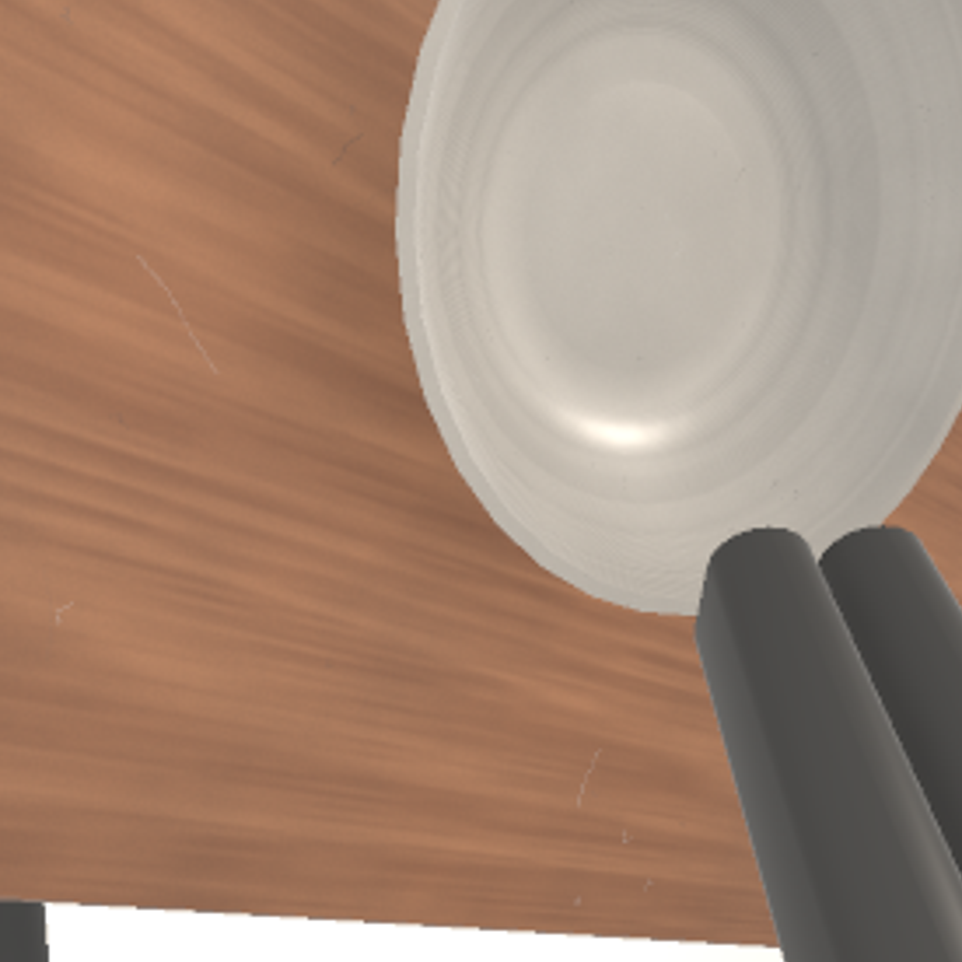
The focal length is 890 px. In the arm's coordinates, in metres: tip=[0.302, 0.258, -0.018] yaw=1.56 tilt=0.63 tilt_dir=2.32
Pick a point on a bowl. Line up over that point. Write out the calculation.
Bowl: pixel (704, 180)
Where the gripper would land if lowered vertically: (514, 466)
Gap right in the picture ≈ 0.060 m
Gap up in the picture ≈ 0.054 m
Picture right, in the arm's axes = (cos(yaw), sin(yaw)) = (cos(1.56), sin(1.56)) = (0.011, 1.000)
Picture up, in the arm's axes = (-sin(yaw), cos(yaw)) = (-1.000, 0.011)
Move = gap right × picture right + gap up × picture up = 0.060 × (0.011, 1.000) + 0.054 × (-1.000, 0.011) = (-0.053, 0.061) m
Goal = tip + move = (0.302, 0.258) + (-0.053, 0.061) = (0.249, 0.319) m
Length of the move = √((-0.053)² + 0.061²) = 0.081 m
Lined up before the move (within 0.02 m)? 0.081 ≥ 0.02, so no
